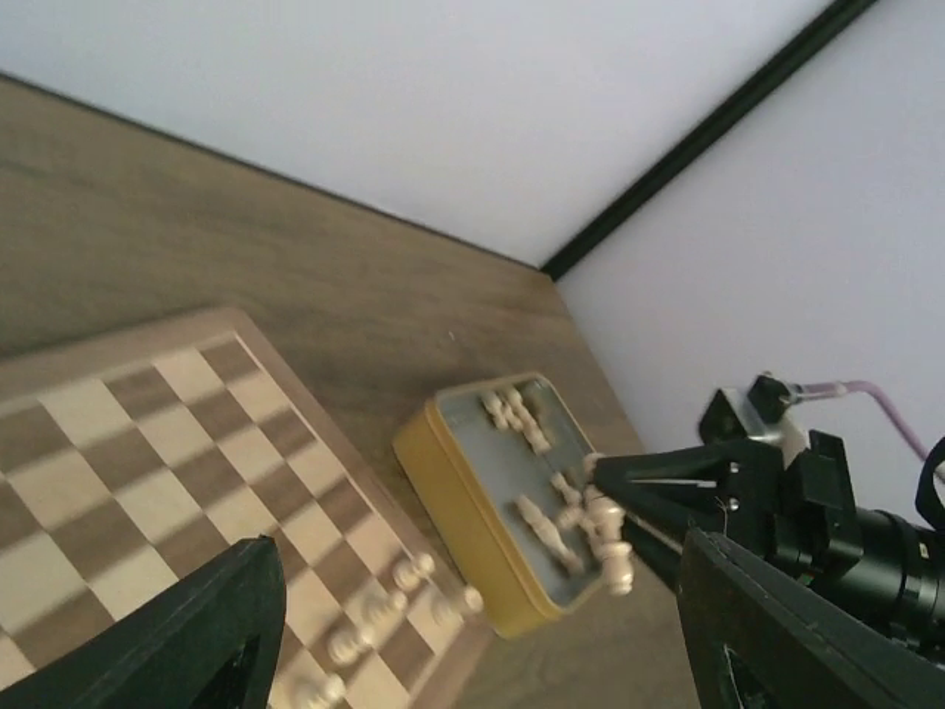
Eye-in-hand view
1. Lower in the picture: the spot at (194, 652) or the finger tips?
the spot at (194, 652)
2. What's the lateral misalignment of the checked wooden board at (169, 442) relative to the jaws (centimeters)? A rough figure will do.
17 centimeters to the left
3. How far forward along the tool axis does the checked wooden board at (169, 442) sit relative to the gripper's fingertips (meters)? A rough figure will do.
0.19 meters
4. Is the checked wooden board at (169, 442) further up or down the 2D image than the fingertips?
up
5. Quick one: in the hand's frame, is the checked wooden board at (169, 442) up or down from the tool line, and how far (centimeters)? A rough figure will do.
10 centimeters down
